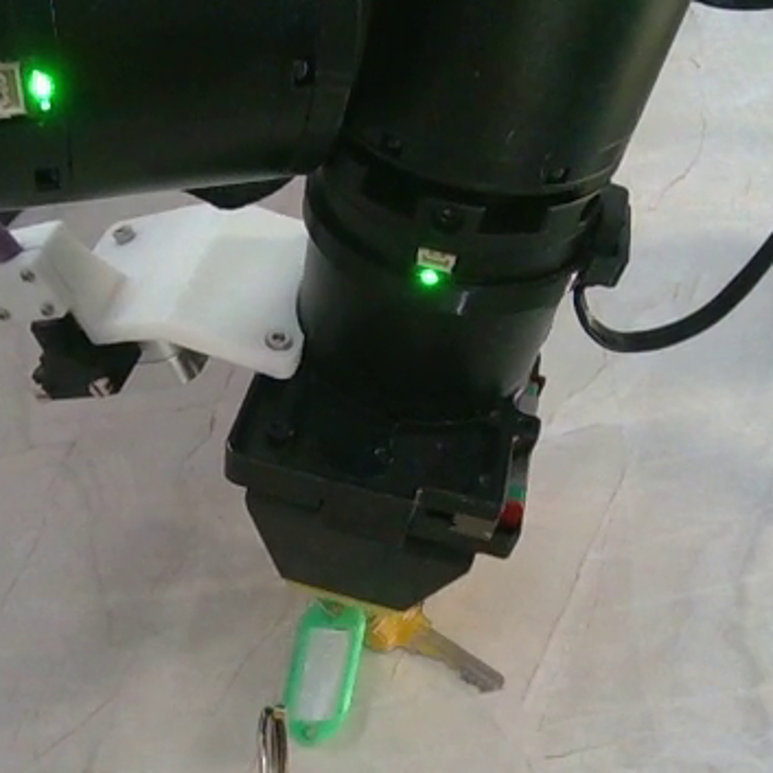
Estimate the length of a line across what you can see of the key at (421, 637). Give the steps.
Real span ≈ 3.8 cm
Edge pixels: (370, 618), (487, 663)
Apparent span = √((487 - 370)² + (663 - 618)²) = 125 px
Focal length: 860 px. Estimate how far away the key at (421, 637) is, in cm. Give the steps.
Distance = focal length · real span / apparent span = 860 · 3.8 / 125 = 26.1 cm
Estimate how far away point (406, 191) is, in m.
0.140
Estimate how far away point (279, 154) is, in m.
0.125
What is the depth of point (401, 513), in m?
0.180
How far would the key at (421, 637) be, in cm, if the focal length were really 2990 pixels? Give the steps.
Distance = focal length · real span / apparent span = 2990 · 3.8 / 125 = 90.9 cm
